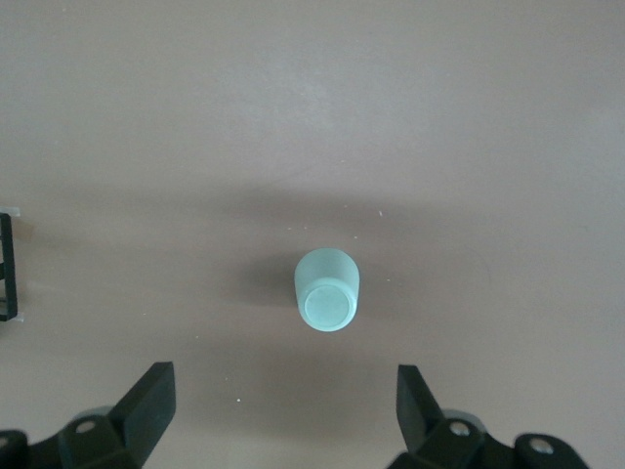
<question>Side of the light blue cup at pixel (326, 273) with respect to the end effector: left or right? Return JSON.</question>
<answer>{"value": "right"}</answer>
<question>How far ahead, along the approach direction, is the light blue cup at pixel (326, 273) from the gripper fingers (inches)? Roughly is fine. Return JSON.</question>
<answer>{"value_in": 9}</answer>
